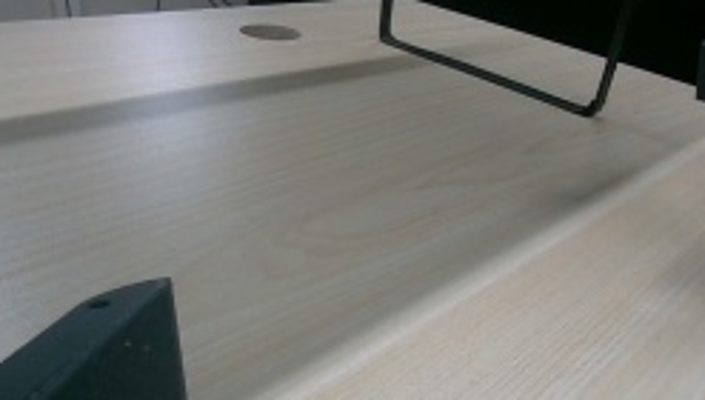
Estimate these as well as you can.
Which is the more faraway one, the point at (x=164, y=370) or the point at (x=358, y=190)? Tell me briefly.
The point at (x=358, y=190), by depth.
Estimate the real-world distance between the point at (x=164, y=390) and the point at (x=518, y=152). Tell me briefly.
That's roughly 32.2 centimetres.
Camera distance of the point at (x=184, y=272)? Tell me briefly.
I'd say 24.1 centimetres.
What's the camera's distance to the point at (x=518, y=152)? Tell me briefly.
Close to 37.6 centimetres.
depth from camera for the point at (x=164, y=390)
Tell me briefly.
Estimated at 8.5 centimetres.
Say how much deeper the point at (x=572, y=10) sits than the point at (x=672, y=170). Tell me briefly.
Approximately 65.5 centimetres.
